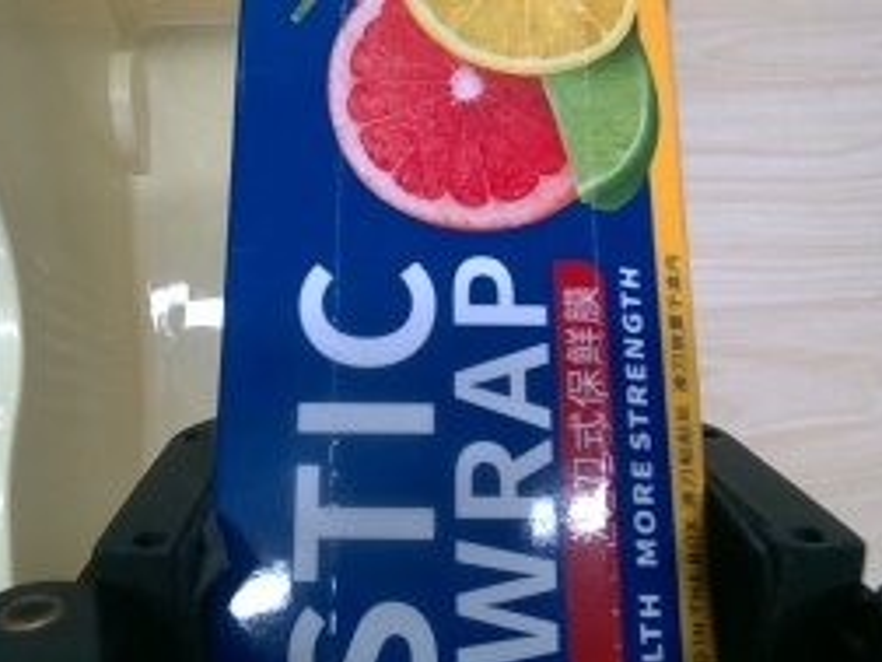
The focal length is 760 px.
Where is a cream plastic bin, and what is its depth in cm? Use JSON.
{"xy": [68, 92], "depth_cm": 26.1}
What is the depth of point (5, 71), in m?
0.204
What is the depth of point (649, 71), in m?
0.093
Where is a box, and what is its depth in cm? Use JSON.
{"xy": [467, 656], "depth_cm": 7.8}
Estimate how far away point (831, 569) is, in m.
0.073
